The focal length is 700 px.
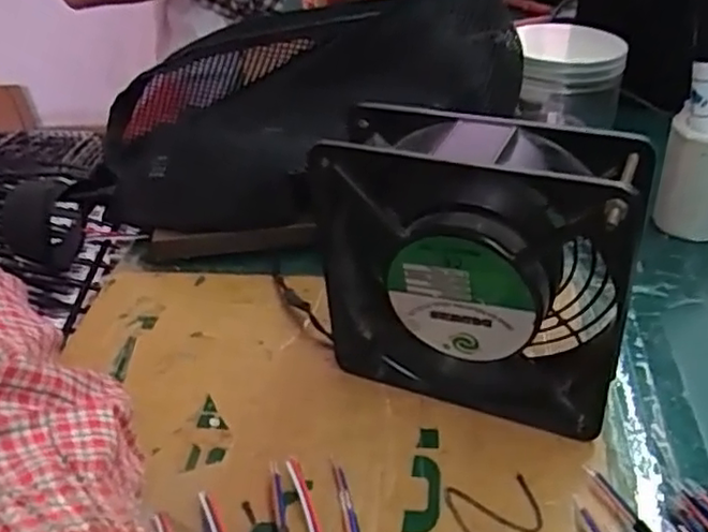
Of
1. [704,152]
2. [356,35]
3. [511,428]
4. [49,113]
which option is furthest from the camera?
[49,113]

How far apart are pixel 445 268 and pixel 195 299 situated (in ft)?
0.56

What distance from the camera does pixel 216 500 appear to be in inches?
10.92

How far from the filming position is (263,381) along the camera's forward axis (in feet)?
1.08

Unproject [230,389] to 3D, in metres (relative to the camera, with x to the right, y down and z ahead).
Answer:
(-0.058, 0.058, 0.328)

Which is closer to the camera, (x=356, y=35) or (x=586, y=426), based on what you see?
(x=586, y=426)

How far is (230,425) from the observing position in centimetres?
31.1

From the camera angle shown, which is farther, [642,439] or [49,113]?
[49,113]

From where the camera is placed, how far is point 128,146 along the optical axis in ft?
1.59

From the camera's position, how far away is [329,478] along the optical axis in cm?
28.4

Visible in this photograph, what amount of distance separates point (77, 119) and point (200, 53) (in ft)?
5.78

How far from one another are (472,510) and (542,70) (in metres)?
0.28

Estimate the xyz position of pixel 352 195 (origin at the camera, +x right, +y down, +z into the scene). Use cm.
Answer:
(-0.1, -2.7, 27.1)

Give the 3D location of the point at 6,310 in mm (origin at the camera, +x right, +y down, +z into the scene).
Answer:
(-142, 18, 286)

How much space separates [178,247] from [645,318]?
25.6cm

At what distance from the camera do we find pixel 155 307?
0.38 m

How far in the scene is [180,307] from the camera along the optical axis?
378mm

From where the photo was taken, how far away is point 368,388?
12.67 inches

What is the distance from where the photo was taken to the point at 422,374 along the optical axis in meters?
0.32

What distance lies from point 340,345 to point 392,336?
2.9cm

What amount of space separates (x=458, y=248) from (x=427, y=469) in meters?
0.09

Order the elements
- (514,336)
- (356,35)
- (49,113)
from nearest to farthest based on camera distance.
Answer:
(514,336)
(356,35)
(49,113)
